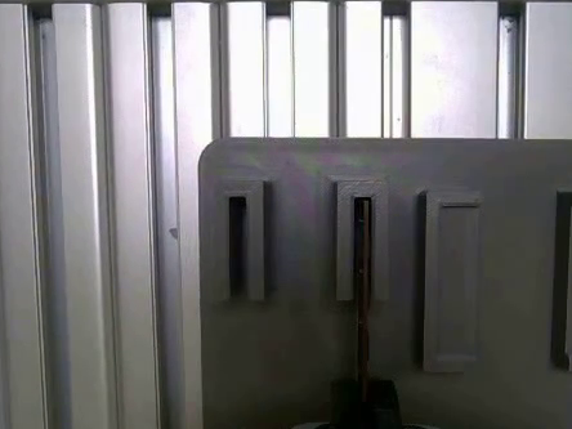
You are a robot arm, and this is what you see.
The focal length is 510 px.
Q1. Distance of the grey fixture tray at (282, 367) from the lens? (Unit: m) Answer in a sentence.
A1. Relative to the camera, the grey fixture tray at (282, 367) sits at a depth of 0.168 meters.

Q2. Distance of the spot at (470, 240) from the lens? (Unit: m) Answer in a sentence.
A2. Relative to the camera, the spot at (470, 240) sits at a depth of 0.157 meters.

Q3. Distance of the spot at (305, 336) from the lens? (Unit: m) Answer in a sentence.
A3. Relative to the camera, the spot at (305, 336) sits at a depth of 0.167 meters.

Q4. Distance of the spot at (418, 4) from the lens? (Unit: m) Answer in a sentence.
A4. Relative to the camera, the spot at (418, 4) sits at a depth of 0.172 meters.

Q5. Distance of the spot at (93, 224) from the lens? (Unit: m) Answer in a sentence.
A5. Relative to the camera, the spot at (93, 224) sits at a depth of 0.179 meters.

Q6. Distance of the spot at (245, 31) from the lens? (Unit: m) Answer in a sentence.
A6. Relative to the camera, the spot at (245, 31) sits at a depth of 0.176 meters.

